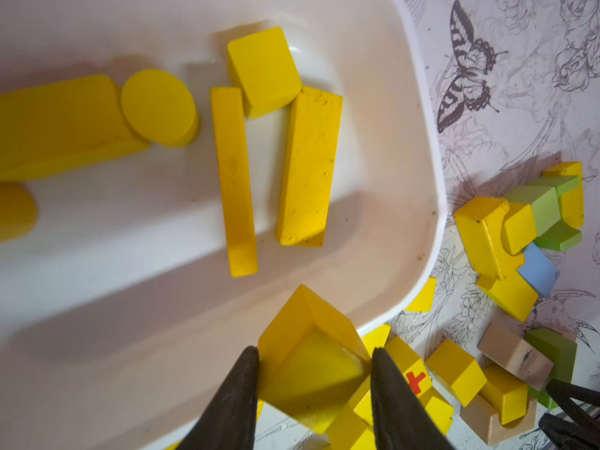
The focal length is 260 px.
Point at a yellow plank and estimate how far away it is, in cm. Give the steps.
Pixel: (316, 105)
Edge pixels: (284, 164), (332, 171)
Apparent size = sqrt((332 - 284)^2 + (171 - 164)^2) = 49 px
True size ≈ 3.0 cm
Distance from the camera = focal length * true size / apparent size = 260 * 3.0 / 49 = 15.9 cm
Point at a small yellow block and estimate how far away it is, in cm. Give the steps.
Pixel: (455, 367)
Edge pixels: (442, 386), (471, 356)
Apparent size = sqrt((471 - 442)^2 + (386 - 356)^2) = 42 px
True size ≈ 3.3 cm
Distance from the camera = focal length * true size / apparent size = 260 * 3.3 / 42 = 20.4 cm
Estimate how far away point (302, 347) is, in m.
0.083
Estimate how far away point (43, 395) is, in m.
0.128
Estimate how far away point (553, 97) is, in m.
0.241
